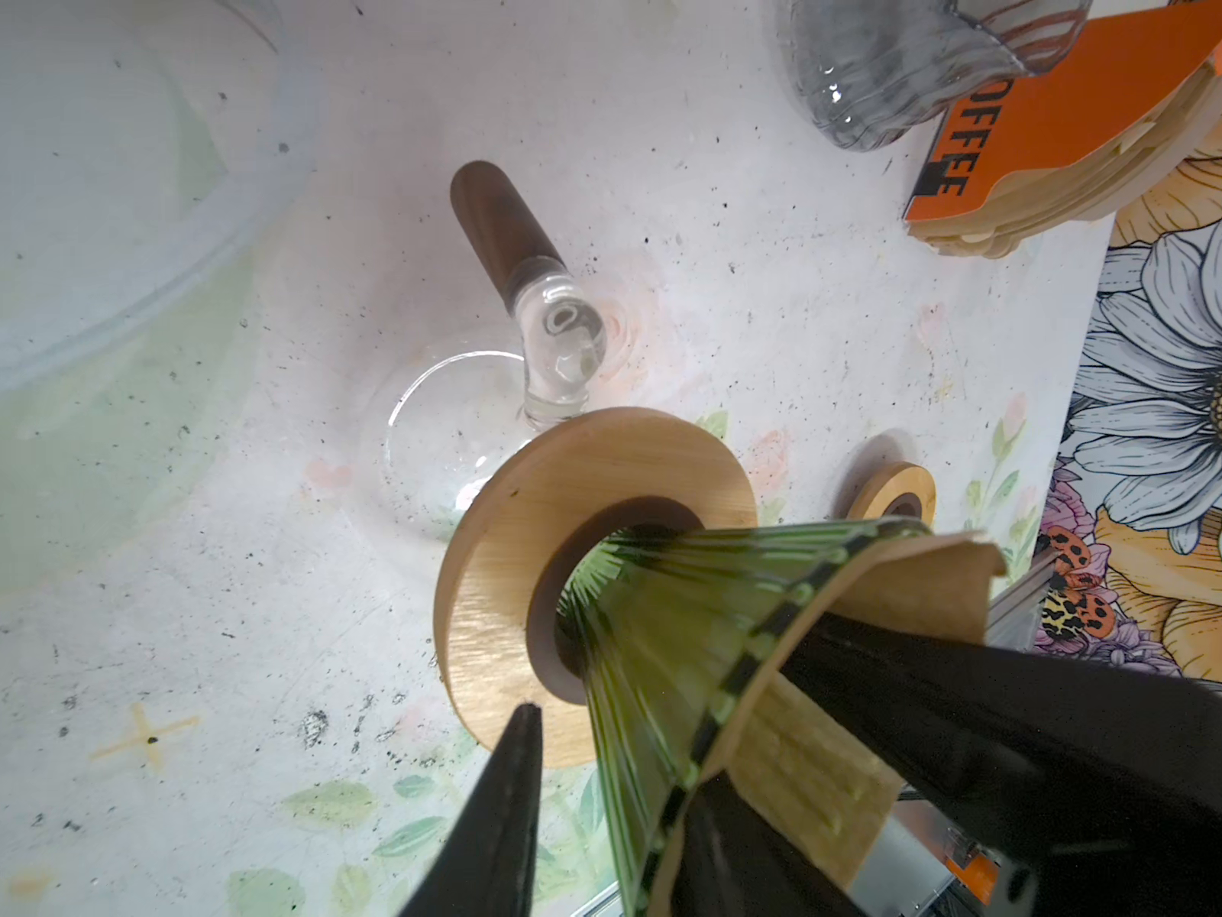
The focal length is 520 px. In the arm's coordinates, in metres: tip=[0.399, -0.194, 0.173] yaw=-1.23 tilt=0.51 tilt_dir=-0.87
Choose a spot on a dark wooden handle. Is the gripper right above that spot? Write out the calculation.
Dark wooden handle: at (508, 237)
Spot straight below the gripper: (599, 739)
Offset right in the image ≈ 0.016 m, after correcting for the viewing angle (in raw pixels, the point is left of the landing spot)
Offset up in the image ≈ 0.086 m
Image right, in the arm's axes = (cos(yaw), sin(yaw)) = (cos(-1.23), sin(-1.23)) = (0.334, -0.942)
Image up, in the arm's axes = (-sin(yaw), cos(yaw)) = (0.942, 0.334)
Move = offset right * image right + offset up * image up = 0.016 * (0.334, -0.942) + 0.086 * (0.942, 0.334) = (0.086, 0.014) m
Goal = tip + move = (0.399, -0.194) + (0.086, 0.014) = (0.485, -0.180) m
Length of the move = sqrt(0.086^2 + 0.014^2) = 0.087 m
Lined up (within 0.02 m)? 0.087 >= 0.02, so no
